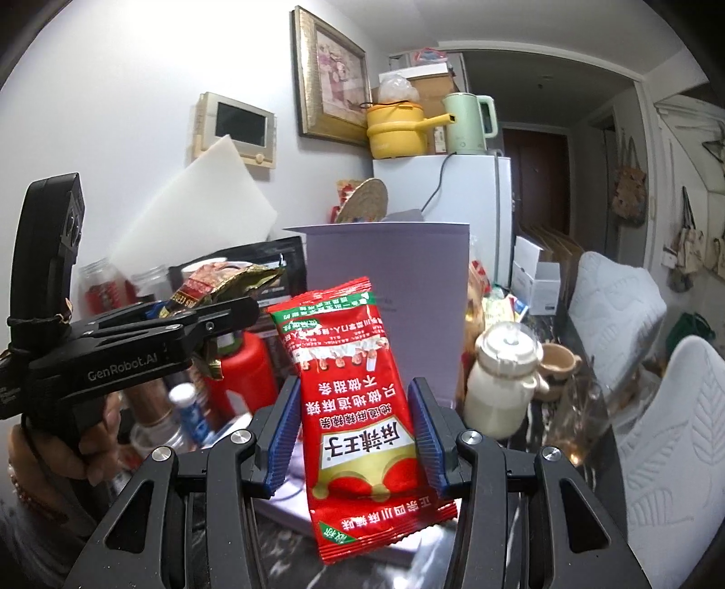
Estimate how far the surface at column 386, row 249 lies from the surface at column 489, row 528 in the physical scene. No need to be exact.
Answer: Approx. 32 cm
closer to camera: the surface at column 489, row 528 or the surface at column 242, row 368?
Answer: The surface at column 489, row 528
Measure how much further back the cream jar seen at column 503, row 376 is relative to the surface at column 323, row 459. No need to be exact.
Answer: Approx. 20 cm
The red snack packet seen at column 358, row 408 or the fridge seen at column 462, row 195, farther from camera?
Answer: The fridge
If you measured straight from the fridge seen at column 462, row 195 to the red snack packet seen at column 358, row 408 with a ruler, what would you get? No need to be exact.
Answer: Approx. 94 cm
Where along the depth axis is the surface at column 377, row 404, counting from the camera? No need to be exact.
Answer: Approx. 11 cm
